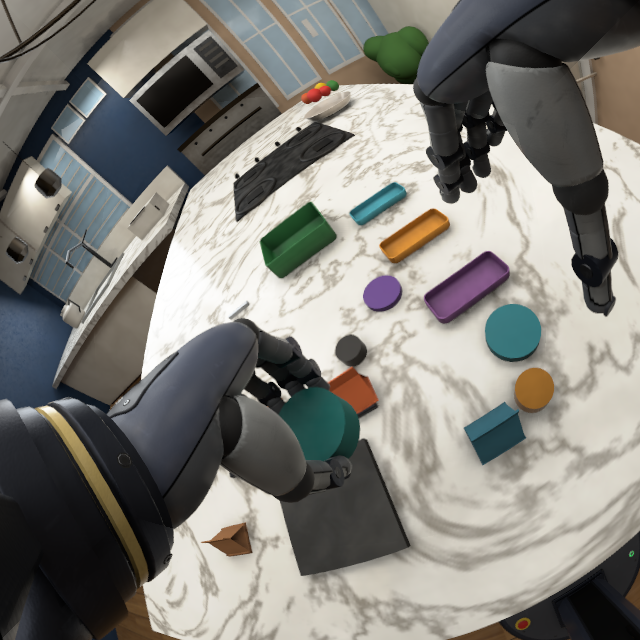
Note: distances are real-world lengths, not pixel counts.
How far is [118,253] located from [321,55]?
3.296 meters

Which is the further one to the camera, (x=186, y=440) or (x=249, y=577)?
(x=249, y=577)

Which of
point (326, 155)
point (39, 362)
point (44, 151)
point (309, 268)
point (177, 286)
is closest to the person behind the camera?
point (309, 268)

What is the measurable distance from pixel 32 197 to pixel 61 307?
1916mm

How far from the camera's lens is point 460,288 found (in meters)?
0.354

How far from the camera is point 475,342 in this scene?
309mm

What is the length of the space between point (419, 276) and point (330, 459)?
1.072ft

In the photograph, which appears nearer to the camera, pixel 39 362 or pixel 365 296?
pixel 365 296

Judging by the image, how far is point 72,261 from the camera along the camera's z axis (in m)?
2.782

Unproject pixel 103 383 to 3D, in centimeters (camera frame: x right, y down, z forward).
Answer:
(-272.0, 79.8, 284.1)

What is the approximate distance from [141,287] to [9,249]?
199.6cm

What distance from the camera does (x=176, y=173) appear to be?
2.670 metres

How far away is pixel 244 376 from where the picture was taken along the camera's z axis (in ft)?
0.365

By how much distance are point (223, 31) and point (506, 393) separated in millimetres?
3510

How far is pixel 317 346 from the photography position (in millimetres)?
444

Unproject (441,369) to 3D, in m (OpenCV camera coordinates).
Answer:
(0.145, 0.059, 0.318)

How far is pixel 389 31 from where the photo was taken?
1931 mm

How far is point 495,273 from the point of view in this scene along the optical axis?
333 millimetres

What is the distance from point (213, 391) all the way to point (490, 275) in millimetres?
370

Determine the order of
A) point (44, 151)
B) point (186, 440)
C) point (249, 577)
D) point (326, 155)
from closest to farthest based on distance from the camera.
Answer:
point (186, 440)
point (249, 577)
point (326, 155)
point (44, 151)

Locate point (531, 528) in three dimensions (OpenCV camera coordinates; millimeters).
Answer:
(204, 201, 171)

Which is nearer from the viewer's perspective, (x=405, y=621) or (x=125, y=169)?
(x=405, y=621)

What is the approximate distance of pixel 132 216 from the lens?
267.0 cm
